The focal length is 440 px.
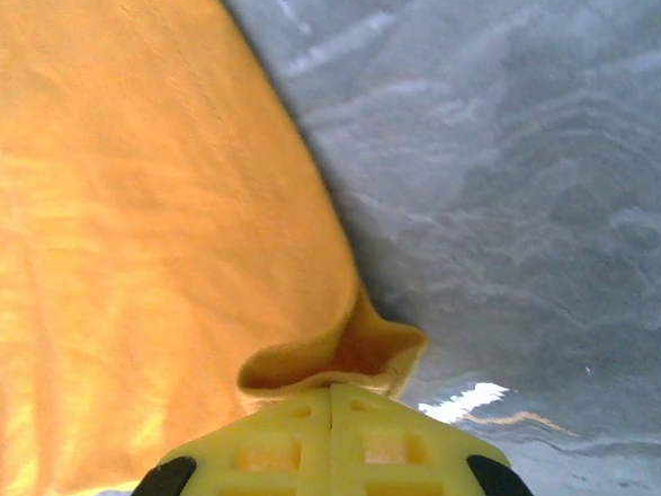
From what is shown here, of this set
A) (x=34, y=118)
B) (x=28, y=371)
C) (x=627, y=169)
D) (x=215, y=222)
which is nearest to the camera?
(x=627, y=169)

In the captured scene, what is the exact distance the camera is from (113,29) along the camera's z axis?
4.32 inches

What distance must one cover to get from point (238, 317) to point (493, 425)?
2.62 inches

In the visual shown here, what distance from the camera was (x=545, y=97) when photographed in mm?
72

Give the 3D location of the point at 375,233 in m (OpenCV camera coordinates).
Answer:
(0.010, -0.003, 0.095)

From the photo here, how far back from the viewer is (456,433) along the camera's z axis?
2.79 inches

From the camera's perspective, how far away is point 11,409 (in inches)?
8.00

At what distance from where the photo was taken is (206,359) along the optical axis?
128 millimetres

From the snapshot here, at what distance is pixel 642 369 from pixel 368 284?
5.4 centimetres

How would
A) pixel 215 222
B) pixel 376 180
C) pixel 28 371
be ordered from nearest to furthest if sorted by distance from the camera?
pixel 376 180, pixel 215 222, pixel 28 371

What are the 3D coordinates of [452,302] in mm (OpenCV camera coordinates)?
(25, 11, 92)

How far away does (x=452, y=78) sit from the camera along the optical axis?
0.078m

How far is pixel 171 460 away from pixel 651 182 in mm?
85

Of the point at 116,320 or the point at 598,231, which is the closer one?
the point at 598,231

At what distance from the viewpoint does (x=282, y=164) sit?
99 millimetres

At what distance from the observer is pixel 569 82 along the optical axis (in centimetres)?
7.0

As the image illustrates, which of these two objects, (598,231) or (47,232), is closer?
(598,231)

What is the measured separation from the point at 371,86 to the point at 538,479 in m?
0.091

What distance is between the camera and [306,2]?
8.5 cm

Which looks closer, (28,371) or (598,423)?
(598,423)

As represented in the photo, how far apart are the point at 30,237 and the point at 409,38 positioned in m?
0.153

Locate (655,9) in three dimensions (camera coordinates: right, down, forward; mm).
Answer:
(47, -34, 63)
